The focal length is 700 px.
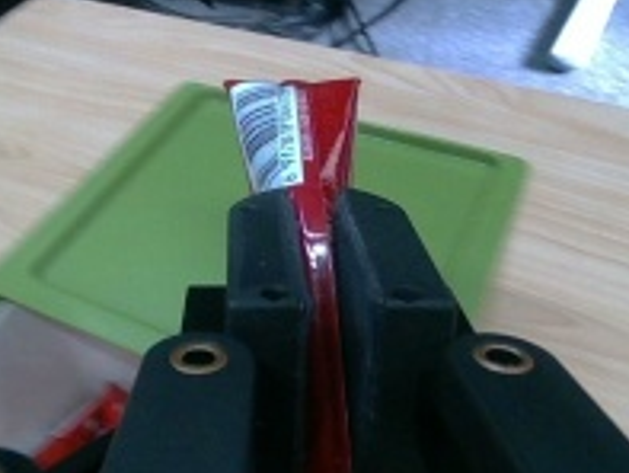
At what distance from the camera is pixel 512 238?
387 millimetres

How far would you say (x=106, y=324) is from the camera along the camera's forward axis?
19.2 centimetres

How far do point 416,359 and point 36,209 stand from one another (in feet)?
1.260

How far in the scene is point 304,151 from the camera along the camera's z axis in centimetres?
12.3

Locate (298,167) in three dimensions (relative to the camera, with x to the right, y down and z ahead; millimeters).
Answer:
(-3, -12, 119)

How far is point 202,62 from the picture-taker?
0.526m

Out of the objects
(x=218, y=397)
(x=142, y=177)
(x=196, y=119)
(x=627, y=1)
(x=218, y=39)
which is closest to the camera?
(x=218, y=397)

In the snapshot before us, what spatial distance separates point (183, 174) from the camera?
244 mm

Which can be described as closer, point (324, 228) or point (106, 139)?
point (324, 228)

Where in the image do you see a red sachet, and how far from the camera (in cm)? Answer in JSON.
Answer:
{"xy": [301, 139], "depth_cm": 12.6}

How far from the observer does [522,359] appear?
75mm

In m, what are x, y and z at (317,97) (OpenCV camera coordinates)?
(0.000, -0.028, 0.138)

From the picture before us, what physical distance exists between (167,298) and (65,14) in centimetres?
48.0

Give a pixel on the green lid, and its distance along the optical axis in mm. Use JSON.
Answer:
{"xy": [205, 209], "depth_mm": 231}

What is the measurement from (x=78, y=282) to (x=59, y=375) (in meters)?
0.055

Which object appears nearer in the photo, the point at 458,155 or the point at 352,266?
the point at 352,266

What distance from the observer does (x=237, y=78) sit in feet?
1.672

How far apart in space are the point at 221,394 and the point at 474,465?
2.4 centimetres

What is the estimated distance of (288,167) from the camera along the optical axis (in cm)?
11.9
